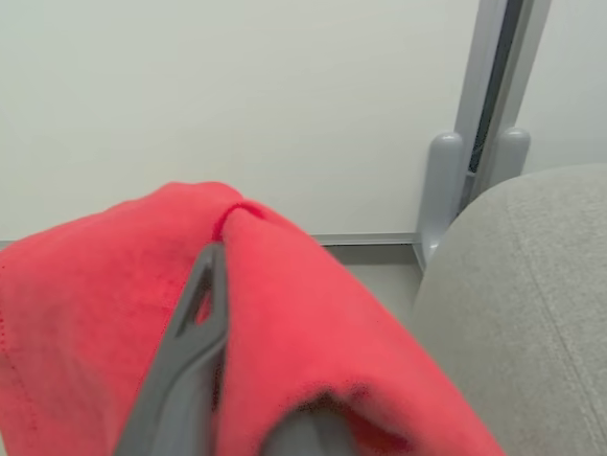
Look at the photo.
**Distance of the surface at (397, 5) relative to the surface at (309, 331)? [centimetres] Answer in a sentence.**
The vector from the surface at (309, 331) to the surface at (397, 5) has a length of 56.8 centimetres.

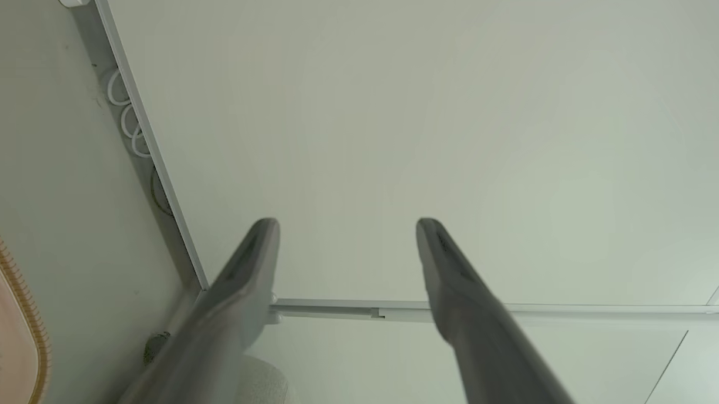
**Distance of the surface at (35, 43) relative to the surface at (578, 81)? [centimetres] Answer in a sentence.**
The vector from the surface at (578, 81) to the surface at (35, 43) has a length of 82.6 centimetres.

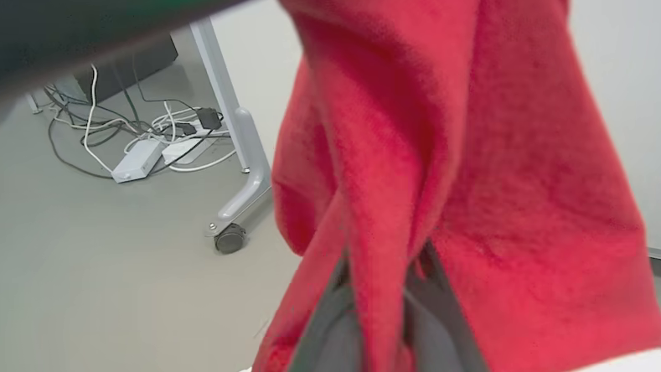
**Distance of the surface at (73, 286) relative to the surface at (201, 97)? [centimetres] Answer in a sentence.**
The vector from the surface at (201, 97) to the surface at (73, 286) has a length of 92.7 centimetres.

